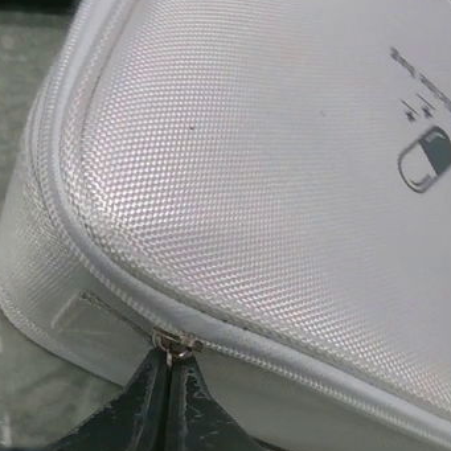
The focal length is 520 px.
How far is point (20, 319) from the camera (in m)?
0.18
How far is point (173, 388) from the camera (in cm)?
11.3
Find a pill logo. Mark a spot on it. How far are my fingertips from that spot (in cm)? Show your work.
Where the fingertips would meet: pixel (173, 364), depth ≈ 14.9 cm
Pill logo: pixel (426, 159), depth ≈ 18.2 cm
Ahead = object depth − fingertip depth = 18.2 − 14.9 = 3.3 cm
Right of the fingertips ≈ 8.8 cm
Down from the fingertips ≈ -6.8 cm
Total distance = √(ahead² + right² + down²) = √(3.3² + 8.8² + (-6.8)²) = 11.6 cm
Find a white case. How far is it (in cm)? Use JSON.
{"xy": [320, 179], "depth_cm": 15.3}
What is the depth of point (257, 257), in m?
0.13
